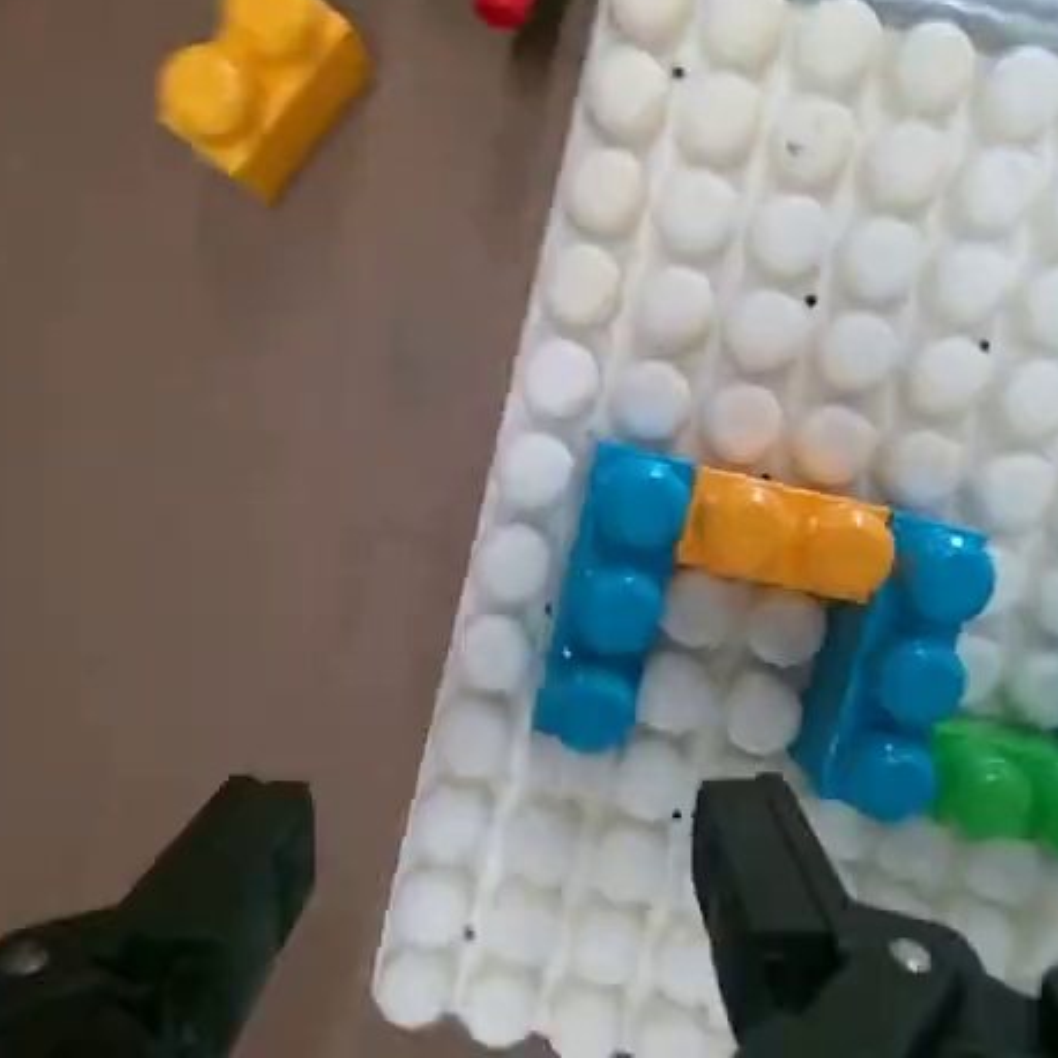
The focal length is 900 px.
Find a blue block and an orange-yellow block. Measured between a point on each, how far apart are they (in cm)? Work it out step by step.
Blue block: pixel (636, 509), depth ≈ 25.9 cm
Orange-yellow block: pixel (255, 93), depth ≈ 27.6 cm
Gap across the image ≈ 17.5 cm
Depth gap = 27.6 - 25.9 = 1.7 cm
Straight-line distance = √(gap across the image² + depth gap²) = √(17.5² + 1.7²) = 17.6 cm
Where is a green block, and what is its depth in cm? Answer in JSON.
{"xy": [1015, 781], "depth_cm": 26.8}
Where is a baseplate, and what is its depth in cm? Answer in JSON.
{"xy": [881, 250], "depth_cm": 29.0}
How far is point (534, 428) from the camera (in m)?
0.30
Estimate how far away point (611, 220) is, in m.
0.29
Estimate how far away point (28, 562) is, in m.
0.34
